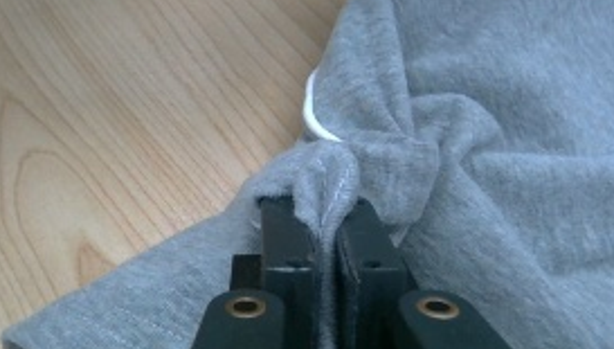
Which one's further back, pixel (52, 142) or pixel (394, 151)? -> pixel (52, 142)
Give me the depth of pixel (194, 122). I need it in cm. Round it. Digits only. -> 17
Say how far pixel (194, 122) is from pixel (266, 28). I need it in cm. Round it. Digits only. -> 6
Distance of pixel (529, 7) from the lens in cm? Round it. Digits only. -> 18
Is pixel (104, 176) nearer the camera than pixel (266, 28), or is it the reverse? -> pixel (104, 176)
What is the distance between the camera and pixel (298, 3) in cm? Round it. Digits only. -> 21
